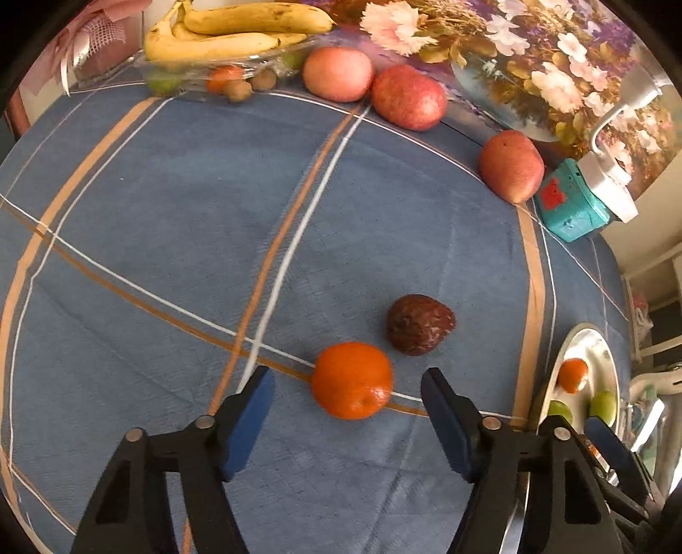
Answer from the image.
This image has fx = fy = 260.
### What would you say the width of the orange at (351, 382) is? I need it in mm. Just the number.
37

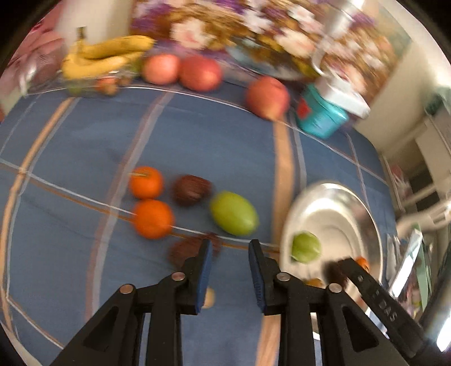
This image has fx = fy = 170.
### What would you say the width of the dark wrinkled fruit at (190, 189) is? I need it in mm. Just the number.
41

